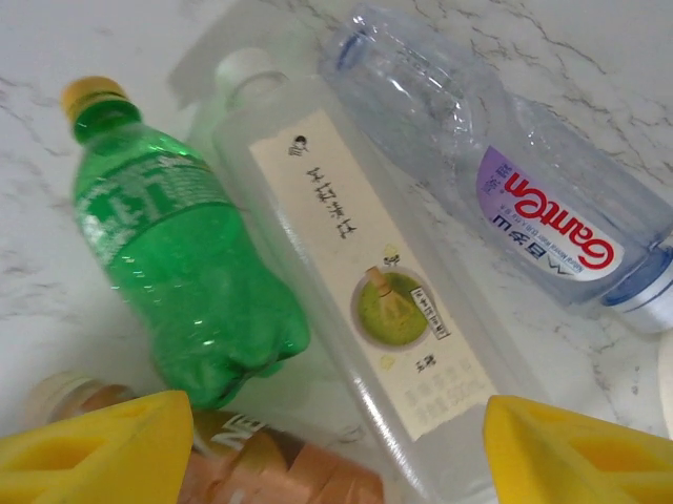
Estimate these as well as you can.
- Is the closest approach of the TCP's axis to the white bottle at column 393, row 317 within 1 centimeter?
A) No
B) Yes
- A
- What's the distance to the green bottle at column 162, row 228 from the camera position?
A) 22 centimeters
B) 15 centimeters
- B
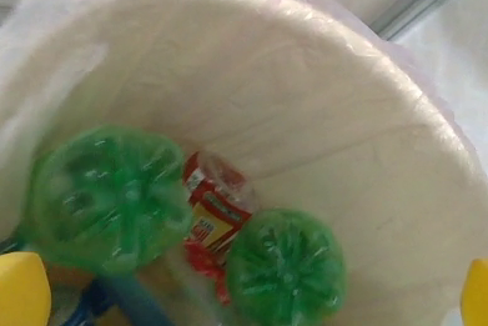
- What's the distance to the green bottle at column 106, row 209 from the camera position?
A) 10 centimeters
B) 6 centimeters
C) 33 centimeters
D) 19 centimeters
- D
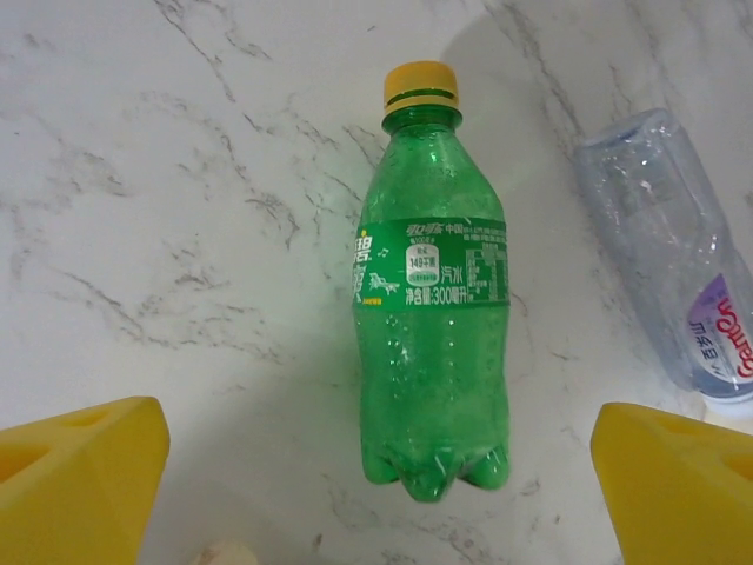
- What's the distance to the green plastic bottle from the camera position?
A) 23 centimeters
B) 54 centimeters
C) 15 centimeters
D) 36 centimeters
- C
